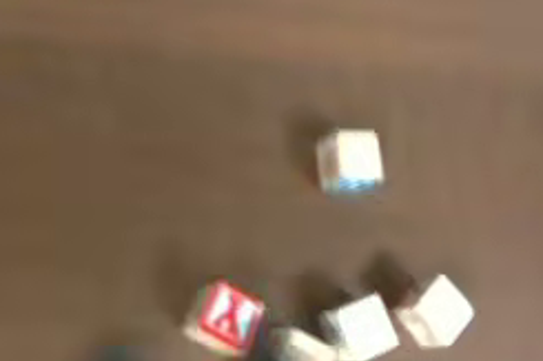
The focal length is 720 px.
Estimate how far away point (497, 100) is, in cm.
54.8
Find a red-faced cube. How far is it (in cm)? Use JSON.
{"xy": [224, 320], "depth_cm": 39.6}
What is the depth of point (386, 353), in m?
0.450
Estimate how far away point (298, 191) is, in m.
0.471
